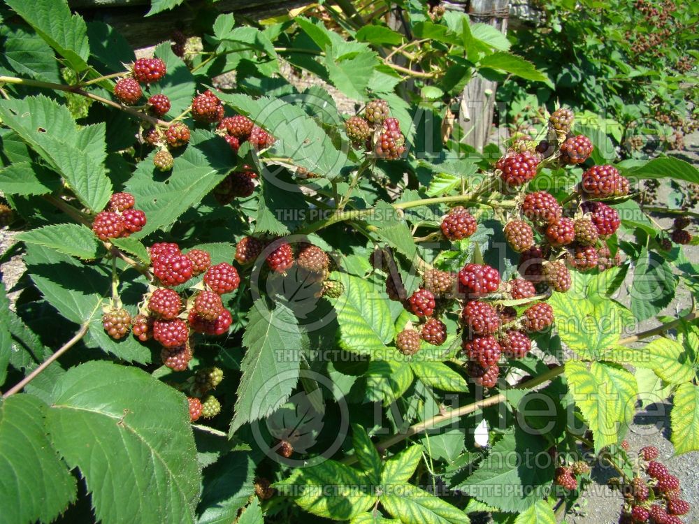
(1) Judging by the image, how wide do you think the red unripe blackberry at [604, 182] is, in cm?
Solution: 1.6
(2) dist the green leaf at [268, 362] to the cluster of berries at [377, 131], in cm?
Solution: 12.5
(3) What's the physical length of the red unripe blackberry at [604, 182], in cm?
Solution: 2.4
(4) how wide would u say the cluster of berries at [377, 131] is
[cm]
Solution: 3.0
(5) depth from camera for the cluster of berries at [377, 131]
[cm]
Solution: 33.3
